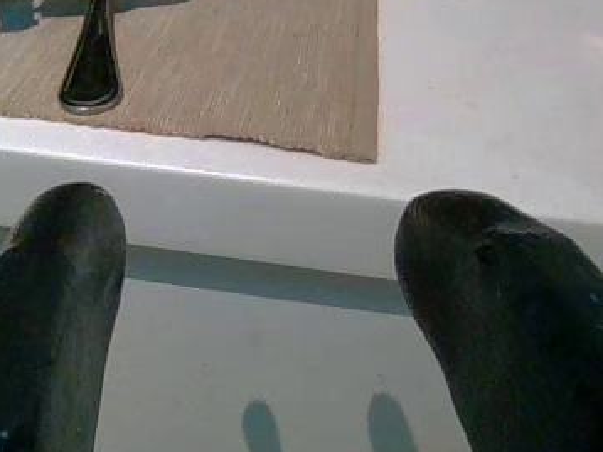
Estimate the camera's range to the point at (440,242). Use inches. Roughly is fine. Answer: Depth: 4 in.
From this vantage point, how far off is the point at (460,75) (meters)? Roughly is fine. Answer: The point at (460,75) sits about 0.26 m away.
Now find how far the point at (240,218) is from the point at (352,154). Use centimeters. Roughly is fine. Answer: Looks like 4 cm.
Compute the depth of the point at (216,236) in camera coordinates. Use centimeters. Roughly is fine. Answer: The camera is 22 cm from the point at (216,236).
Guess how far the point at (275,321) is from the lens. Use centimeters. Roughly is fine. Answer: It's about 26 cm away.
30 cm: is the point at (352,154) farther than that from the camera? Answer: no
